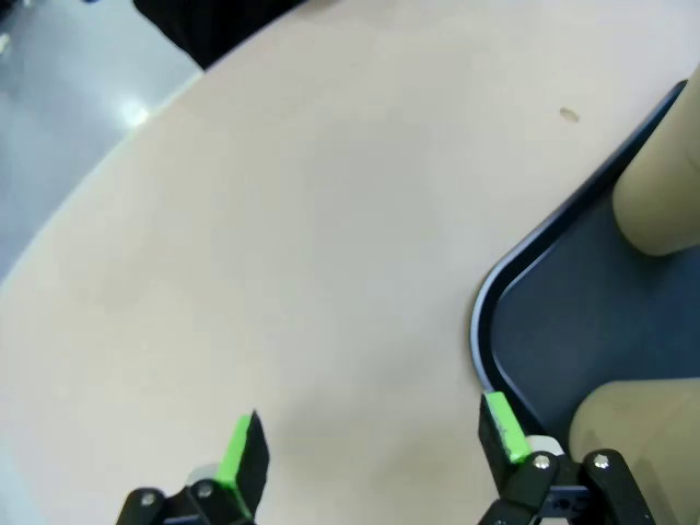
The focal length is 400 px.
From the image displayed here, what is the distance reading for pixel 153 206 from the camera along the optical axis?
0.291 meters

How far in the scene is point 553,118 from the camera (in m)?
0.246

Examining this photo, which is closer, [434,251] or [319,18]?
[434,251]

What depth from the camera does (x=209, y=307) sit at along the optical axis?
0.864 feet

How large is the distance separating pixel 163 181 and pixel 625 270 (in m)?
0.348

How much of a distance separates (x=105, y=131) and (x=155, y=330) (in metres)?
1.657

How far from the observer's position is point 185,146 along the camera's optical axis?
0.296m

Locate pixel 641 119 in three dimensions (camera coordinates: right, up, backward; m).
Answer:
(0.225, 0.115, -0.233)

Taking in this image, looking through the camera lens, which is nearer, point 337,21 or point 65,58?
point 337,21

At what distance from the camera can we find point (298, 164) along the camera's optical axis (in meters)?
0.273

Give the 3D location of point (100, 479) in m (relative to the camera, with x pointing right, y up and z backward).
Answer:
(-0.212, -0.178, -0.254)

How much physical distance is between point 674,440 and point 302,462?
8.19 inches

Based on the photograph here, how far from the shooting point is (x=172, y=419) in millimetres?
253

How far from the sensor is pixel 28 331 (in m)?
0.298

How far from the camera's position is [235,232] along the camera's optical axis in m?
0.271

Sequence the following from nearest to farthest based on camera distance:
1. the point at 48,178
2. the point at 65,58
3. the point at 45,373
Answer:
the point at 45,373
the point at 48,178
the point at 65,58

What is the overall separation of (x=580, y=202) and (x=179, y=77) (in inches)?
65.53

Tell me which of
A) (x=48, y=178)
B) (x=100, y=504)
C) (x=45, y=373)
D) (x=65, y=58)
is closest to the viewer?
(x=100, y=504)

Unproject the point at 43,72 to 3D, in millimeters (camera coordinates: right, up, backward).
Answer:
(-1933, 1231, -1718)

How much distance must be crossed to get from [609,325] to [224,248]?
0.865 ft

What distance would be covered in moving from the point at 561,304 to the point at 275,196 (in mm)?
203

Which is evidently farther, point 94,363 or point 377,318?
point 94,363

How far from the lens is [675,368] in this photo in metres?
0.195
